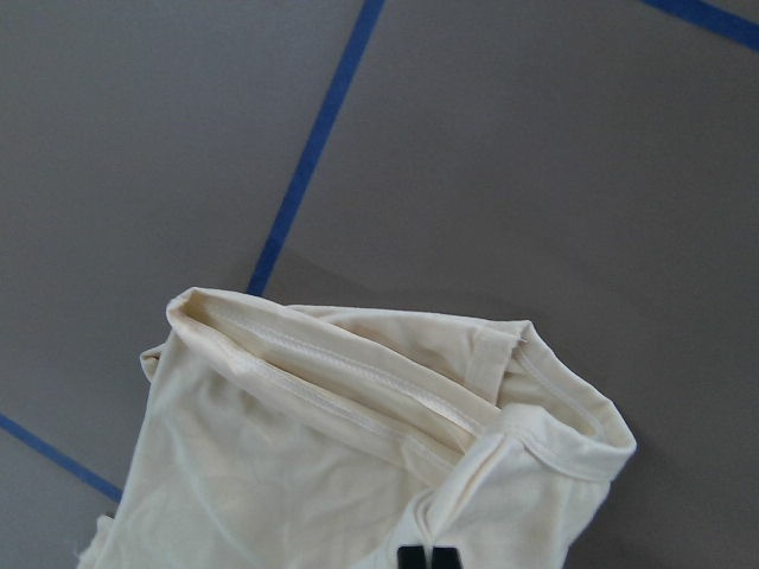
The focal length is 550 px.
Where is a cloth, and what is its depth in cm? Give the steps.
Position in the image: (330, 438)
Opposite edges: (141, 428), (627, 428)
Apparent span = 627 − 141 = 486 px
Real span ≈ 26.0 cm
Distance = focal length × real span ÷ apparent span = 550 × 26.0 ÷ 486 = 29.4 cm
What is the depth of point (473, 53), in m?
0.269
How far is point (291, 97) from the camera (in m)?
0.295
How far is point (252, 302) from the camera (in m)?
0.286
